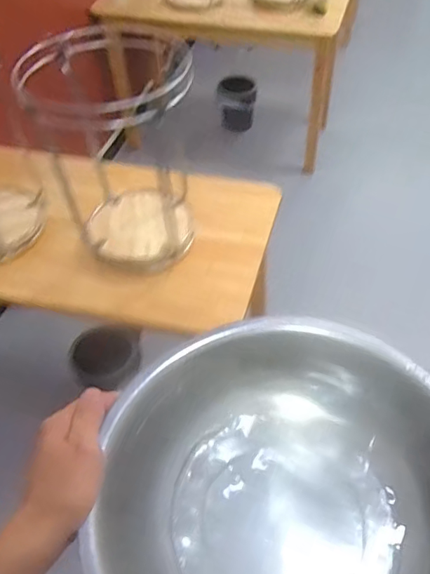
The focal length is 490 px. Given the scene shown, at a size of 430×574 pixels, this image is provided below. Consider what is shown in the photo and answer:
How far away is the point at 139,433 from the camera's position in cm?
47.8

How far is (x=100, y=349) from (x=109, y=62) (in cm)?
146.1

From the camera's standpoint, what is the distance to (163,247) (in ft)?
4.256

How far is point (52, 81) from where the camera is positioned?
115.8 centimetres

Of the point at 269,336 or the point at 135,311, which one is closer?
the point at 269,336

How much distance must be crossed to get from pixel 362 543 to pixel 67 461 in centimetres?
31.2

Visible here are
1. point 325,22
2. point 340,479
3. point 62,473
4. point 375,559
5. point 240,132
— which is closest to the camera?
point 62,473

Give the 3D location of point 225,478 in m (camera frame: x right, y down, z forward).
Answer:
(0.011, 0.205, 0.503)

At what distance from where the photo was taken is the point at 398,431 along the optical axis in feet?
1.641

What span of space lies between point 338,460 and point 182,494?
0.174 metres

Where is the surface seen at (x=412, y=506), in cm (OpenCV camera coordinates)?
(20.3, 22.7, 47.1)

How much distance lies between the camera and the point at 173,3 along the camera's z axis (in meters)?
2.473

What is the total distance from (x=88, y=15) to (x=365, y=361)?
7.875 feet

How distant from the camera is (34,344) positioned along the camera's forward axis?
209.4 centimetres

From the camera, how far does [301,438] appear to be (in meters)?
0.524

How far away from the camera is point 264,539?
0.482 meters

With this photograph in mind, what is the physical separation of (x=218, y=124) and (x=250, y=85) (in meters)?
0.269

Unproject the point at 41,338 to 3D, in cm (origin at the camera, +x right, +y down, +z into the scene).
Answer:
(-73.3, 22.4, 210.5)

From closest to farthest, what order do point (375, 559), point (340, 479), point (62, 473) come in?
point (62, 473) → point (375, 559) → point (340, 479)

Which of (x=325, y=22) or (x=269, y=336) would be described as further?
(x=325, y=22)

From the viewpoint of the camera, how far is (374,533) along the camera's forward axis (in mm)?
476

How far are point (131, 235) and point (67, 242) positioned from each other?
0.178 metres
